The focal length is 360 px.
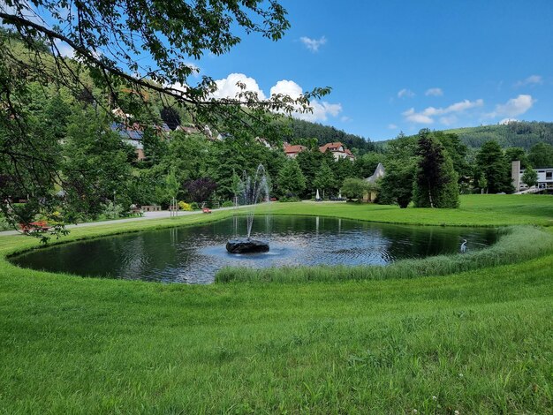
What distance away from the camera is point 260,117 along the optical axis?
17.7 feet

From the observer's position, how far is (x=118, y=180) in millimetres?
5652

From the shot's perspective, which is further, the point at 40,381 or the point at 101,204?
the point at 101,204

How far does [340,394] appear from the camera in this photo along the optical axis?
2.63 metres

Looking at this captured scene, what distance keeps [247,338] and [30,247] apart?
1835 cm

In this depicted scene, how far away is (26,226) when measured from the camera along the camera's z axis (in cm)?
591

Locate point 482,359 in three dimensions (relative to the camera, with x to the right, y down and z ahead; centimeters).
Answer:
(171, 126, 296)

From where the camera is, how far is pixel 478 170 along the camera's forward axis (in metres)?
73.2

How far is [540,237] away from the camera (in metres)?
16.0

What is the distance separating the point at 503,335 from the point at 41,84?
7135mm

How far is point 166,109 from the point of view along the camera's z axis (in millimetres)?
5324

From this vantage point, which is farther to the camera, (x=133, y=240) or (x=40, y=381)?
(x=133, y=240)

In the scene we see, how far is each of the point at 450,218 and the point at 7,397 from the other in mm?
34684

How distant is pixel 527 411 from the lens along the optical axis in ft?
7.42

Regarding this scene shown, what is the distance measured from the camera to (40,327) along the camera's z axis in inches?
239

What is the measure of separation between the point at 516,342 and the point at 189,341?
3972mm

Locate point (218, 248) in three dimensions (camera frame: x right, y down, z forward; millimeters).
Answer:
(-3177, 2256, 19641)

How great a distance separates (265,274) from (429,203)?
34.8 meters

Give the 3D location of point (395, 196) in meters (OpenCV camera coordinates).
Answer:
(15.83, -1.47, 47.66)

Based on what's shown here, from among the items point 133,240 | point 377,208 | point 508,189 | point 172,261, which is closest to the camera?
point 172,261

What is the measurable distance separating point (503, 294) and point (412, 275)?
13.7ft

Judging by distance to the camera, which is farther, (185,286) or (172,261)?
(172,261)

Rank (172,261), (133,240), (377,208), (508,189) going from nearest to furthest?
1. (172,261)
2. (133,240)
3. (377,208)
4. (508,189)
